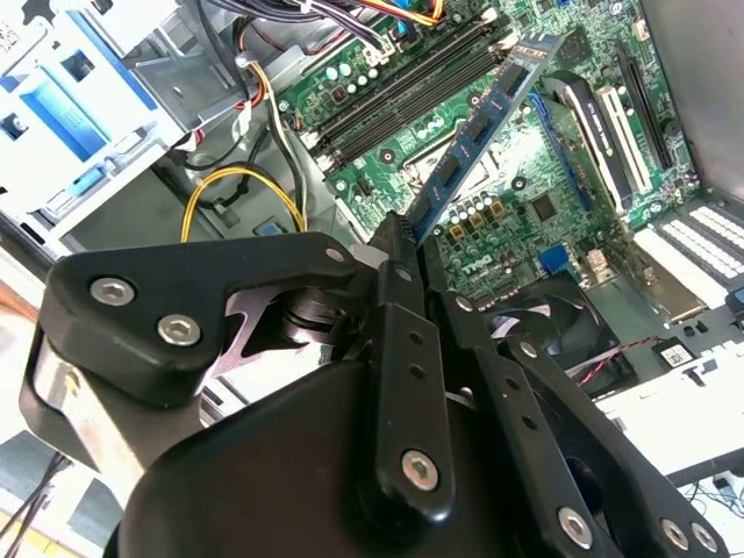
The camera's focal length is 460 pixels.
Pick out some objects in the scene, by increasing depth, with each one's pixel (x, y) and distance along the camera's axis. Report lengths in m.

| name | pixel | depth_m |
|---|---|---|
| yellow cable | [191, 207] | 0.313 |
| black cooling fan | [555, 312] | 0.317 |
| green motherboard | [377, 124] | 0.334 |

